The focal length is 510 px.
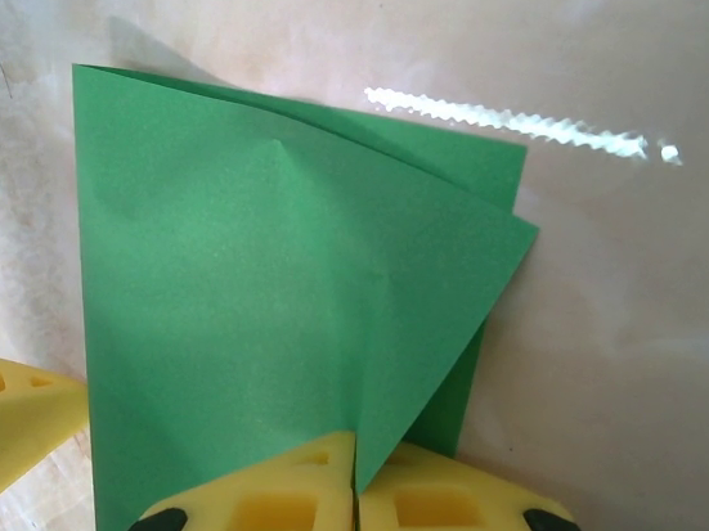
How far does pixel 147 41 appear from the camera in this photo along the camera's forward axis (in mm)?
99

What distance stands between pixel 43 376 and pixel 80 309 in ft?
0.087

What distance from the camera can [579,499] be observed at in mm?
71

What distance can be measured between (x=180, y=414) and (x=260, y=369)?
0.034 m

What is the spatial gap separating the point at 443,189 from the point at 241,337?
5.2cm

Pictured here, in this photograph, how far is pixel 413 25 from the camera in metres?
0.066

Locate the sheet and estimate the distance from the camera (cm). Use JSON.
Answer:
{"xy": [239, 284], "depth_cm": 9.6}

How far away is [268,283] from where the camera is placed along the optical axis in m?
0.092

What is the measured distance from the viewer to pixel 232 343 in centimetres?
10.2

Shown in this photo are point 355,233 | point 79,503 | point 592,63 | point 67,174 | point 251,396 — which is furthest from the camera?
point 79,503

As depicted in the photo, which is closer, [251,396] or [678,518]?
[678,518]

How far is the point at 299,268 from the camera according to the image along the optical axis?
86mm

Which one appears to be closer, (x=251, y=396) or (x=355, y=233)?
(x=355, y=233)

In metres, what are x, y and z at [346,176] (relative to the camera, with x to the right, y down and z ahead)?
(-0.001, -0.013, 0.075)

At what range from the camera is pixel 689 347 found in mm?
57

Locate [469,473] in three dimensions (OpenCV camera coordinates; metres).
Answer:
(0.016, 0.030, 0.072)

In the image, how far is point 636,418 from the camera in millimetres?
63

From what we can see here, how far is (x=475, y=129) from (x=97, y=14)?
0.088 m
